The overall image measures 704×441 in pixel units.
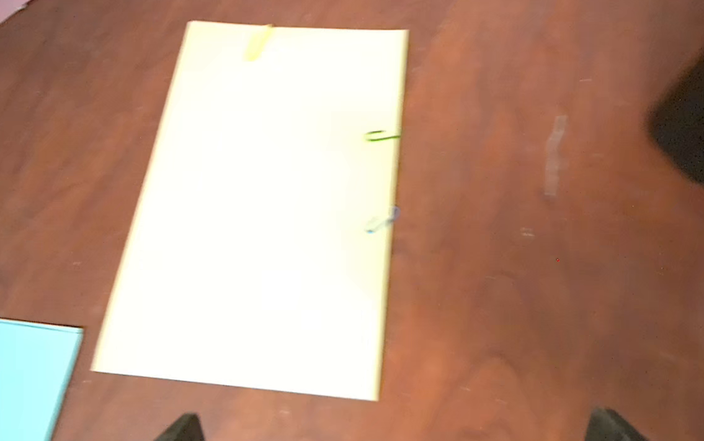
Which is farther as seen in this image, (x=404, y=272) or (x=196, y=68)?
(x=196, y=68)

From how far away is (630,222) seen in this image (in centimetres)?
22.1

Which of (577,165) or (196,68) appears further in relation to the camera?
(196,68)

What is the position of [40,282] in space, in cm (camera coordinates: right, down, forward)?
(-17.0, 3.1, 25.6)

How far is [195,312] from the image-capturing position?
0.788 ft

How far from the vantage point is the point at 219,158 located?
26.4 cm

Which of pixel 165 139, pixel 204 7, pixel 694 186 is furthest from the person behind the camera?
pixel 204 7

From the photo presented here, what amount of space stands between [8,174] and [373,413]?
25.4 cm

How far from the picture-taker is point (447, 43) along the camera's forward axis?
27.0 cm

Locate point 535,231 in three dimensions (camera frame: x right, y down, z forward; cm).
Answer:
(10.5, 0.5, 22.8)

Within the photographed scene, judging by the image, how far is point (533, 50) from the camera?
26.1cm

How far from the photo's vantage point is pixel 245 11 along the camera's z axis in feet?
0.961

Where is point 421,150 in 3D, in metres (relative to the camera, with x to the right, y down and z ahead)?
(0.043, -0.040, 0.250)

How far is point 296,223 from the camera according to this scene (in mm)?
247

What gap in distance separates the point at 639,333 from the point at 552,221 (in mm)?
69

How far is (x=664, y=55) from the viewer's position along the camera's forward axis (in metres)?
0.248

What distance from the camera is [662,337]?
20.4 centimetres

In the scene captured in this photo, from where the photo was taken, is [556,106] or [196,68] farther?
[196,68]

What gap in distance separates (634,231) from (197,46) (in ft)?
0.965

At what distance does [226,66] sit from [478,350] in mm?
226

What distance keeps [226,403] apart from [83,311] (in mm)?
94

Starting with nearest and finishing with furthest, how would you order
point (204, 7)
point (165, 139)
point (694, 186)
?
point (694, 186) < point (165, 139) < point (204, 7)

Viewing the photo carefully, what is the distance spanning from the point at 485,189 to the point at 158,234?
0.191 meters
